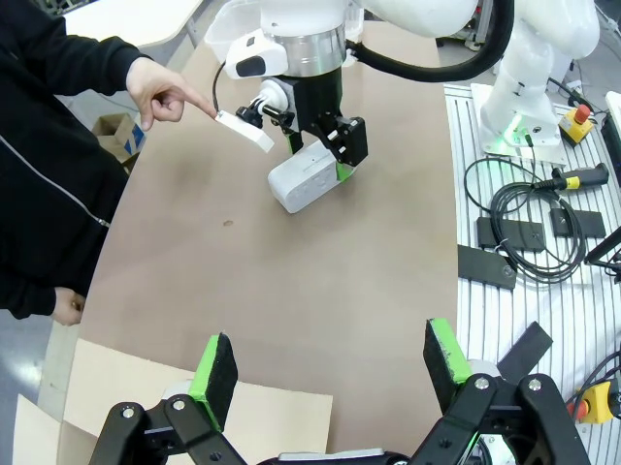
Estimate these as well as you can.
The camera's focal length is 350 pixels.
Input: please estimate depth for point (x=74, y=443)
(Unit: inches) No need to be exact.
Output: 14 in.
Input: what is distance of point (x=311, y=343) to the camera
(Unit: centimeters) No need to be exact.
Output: 46 cm.
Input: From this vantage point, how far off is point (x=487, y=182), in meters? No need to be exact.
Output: 0.70 m.
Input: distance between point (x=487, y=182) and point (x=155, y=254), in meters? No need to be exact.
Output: 0.68 m.
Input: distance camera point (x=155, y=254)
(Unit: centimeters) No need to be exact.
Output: 55 cm.
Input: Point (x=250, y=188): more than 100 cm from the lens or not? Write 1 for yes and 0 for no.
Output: 0
